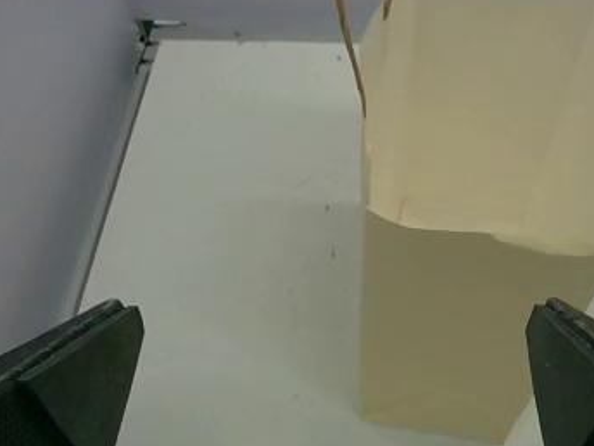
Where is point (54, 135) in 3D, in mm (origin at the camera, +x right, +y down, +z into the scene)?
(-219, -79, 635)

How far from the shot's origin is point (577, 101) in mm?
440

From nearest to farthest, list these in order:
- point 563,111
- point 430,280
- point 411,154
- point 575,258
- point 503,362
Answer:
point 575,258, point 430,280, point 503,362, point 563,111, point 411,154

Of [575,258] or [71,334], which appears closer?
[71,334]

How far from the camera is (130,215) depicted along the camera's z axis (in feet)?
2.099

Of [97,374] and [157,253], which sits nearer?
[97,374]

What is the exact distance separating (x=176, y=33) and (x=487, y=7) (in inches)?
18.21

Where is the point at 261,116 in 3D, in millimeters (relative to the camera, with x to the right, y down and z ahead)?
(-35, -108, 693)

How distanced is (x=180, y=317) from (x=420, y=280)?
1.005 ft

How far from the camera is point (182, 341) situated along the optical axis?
1.845 ft

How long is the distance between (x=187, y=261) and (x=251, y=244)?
5.8 cm

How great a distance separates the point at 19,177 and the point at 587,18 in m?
0.455

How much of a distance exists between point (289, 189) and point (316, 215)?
4.0 centimetres

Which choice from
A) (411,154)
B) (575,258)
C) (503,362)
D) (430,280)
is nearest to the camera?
(575,258)

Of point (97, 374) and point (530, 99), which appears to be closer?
point (97, 374)

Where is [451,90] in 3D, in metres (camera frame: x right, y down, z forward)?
(0.113, -0.096, 0.482)

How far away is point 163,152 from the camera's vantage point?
0.678m

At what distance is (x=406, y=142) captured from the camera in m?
0.544

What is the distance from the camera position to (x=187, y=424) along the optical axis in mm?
523

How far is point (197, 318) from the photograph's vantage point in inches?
22.53

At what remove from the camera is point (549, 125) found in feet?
1.576

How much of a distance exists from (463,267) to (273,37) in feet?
1.746

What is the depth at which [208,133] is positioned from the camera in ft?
2.250
